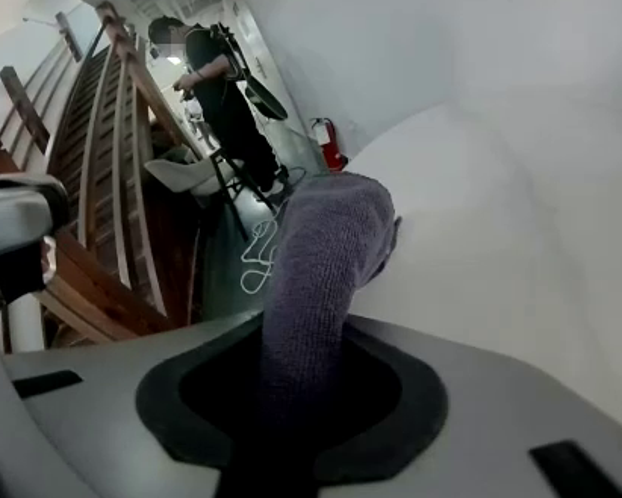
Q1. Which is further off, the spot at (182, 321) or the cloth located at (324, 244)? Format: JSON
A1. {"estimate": "spot at (182, 321)"}

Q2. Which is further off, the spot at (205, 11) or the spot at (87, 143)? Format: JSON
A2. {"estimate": "spot at (205, 11)"}

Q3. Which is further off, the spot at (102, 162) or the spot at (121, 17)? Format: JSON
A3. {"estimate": "spot at (121, 17)"}

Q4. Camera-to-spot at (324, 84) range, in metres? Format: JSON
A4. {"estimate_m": 1.22}

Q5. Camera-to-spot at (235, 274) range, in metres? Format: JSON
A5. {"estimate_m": 1.42}

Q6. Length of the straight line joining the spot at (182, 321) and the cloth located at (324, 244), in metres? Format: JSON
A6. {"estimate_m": 1.22}

